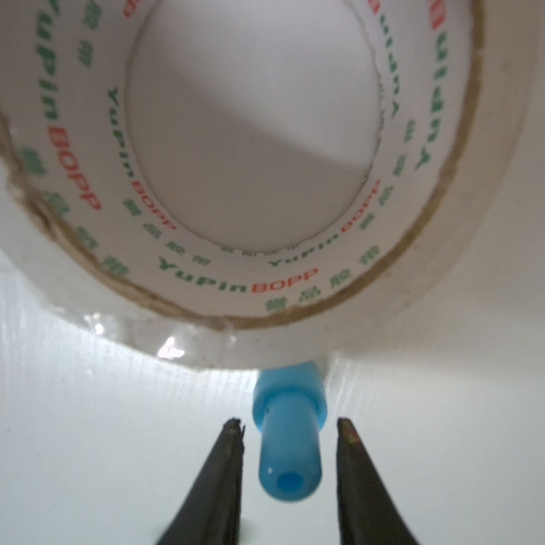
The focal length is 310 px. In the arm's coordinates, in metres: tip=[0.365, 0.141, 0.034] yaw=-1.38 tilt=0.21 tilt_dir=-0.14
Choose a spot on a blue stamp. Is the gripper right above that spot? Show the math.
Blue stamp: at (287, 443)
Spot straight below the gripper: (291, 441)
Gap right in the picture ≈ -0.002 m
Gap up in the picture ≈ 0.011 m
Picture right, in the arm's axes = (cos(yaw), sin(yaw)) = (cos(-1.38), sin(-1.38)) = (0.190, -0.982)
Picture up, in the arm's axes = (-sin(yaw), cos(yaw)) = (0.982, 0.190)
Move = gap right × picture right + gap up × picture up = -0.002 × (0.190, -0.982) + 0.011 × (0.982, 0.190) = (0.010, 0.004) m
Target = tip + move = (0.365, 0.141) + (0.010, 0.004) = (0.375, 0.145) m
Distance to move = √(0.010² + 0.004²) = 0.011 m
Lined up (within 0.02 m)? 0.011 < 0.02, so yes
